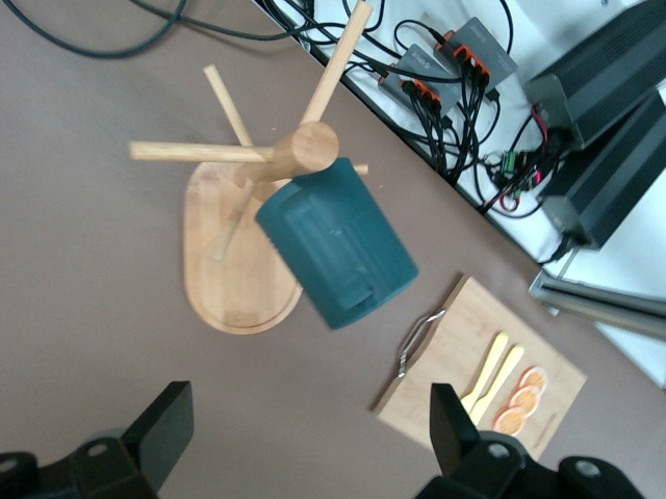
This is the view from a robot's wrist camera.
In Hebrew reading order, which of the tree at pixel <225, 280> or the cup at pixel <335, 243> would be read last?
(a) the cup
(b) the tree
b
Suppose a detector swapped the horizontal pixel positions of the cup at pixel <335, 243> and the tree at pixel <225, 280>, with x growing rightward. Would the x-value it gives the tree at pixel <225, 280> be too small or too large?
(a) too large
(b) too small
a
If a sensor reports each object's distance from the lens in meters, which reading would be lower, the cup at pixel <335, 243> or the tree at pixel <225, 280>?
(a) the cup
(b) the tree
a
